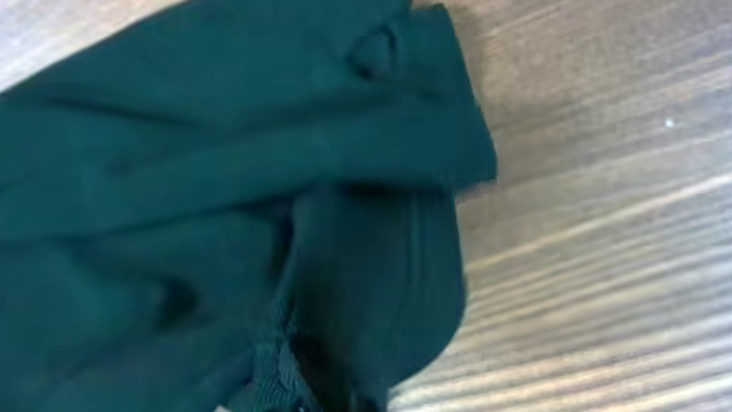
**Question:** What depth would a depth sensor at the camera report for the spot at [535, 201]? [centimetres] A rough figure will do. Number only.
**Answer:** 23

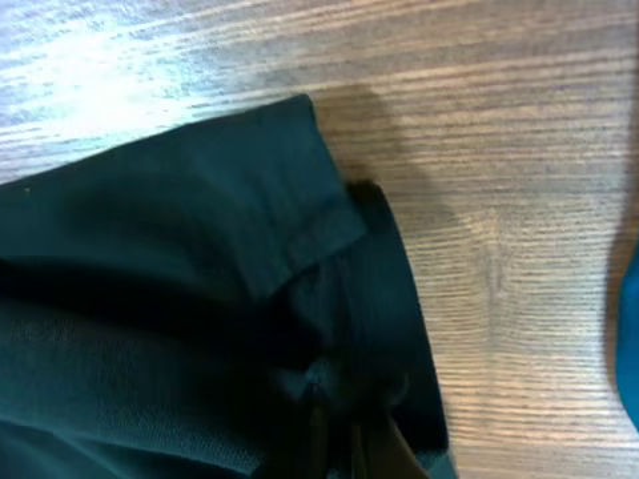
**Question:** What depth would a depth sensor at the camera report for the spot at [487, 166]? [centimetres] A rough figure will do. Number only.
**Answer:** 13

